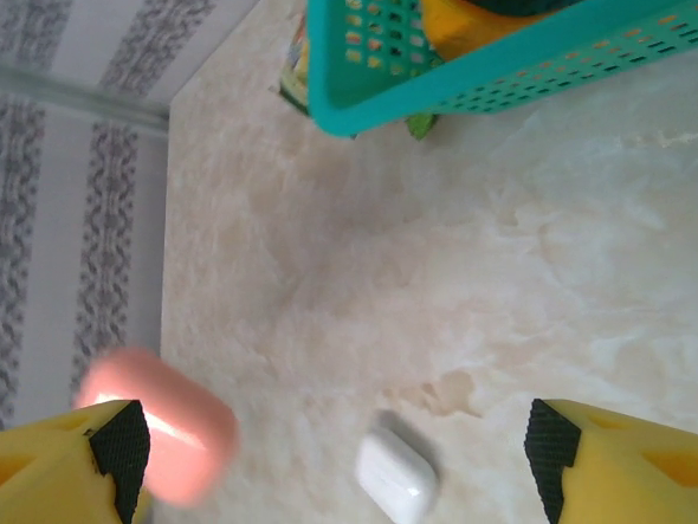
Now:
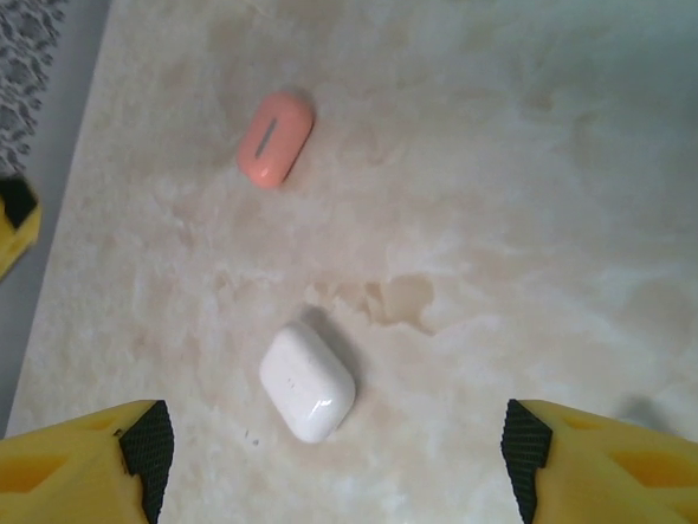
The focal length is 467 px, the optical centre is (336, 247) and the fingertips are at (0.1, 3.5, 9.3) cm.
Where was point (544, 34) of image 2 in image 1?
[498, 170]
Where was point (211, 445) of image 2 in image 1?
out of view
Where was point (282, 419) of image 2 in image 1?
[383, 512]
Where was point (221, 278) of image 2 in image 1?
[307, 399]
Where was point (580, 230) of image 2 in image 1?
[565, 313]
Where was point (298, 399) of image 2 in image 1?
[392, 492]
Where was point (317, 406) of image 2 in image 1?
[409, 495]
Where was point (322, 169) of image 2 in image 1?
[364, 296]
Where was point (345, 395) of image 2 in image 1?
[429, 481]
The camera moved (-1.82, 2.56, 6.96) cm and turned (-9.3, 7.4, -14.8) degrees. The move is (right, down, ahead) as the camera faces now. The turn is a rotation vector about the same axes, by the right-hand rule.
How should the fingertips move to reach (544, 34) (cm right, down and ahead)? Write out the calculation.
Same point in image 1: (498, 170)
Lens distortion: small
Without the rotation = (498, 170) rotated by (9.3, -7.4, 14.8) degrees = (461, 132)
Shift in y = 132 - 34 = 98 px
Pixels from centre = 132 - 247 = -115 px
Depth = (focal length · move down - pixels from centre · move ahead) / shift = (467 · 2.56 - (-115) · 6.96) / 98 = (1195.52 - (-800.4)) / 98 = 1995.92 / 98 = 20.4 cm
Right of the camera = (x - centre x) · depth / focal length = (544 - 336) · 20.4 / 467 = 9.1 cm
Down from the camera = (y - centre y) · depth / focal length = (34 - 247) · 20.4 / 467 = -9.3 cm
Offset = (right, down, depth) - fingertips = (9.1, -9.3, 20.4) - (0.1, 3.5, 9.3) = (9.0, -12.8, 11.1) cm
Between the fingers? no
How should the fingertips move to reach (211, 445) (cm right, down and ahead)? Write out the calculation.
Same point in image 1: out of view, so can't triangulate
Depth by eye ≈ 30.3 cm
Right of the camera ≈ -8.2 cm
Down from the camera ≈ 13.0 cm
Offset = (right, down, depth) - fingertips = (-8.2, 13.0, 30.3) - (0.1, 3.5, 9.3) = (-8.3, 9.5, 21.0) cm
Between the fingers? no
